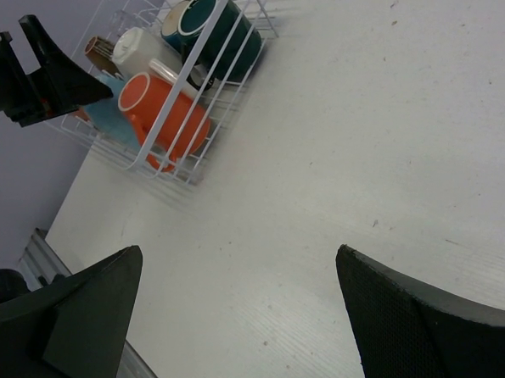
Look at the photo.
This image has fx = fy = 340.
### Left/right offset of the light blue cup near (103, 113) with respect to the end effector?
The left/right displacement of the light blue cup near (103, 113) relative to the tool tip is 19.0 centimetres left.

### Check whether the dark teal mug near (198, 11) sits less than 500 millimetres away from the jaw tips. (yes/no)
yes

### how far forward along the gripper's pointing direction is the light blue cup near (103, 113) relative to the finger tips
In the gripper's forward direction, the gap from the tips to the light blue cup near (103, 113) measures 31.5 centimetres.

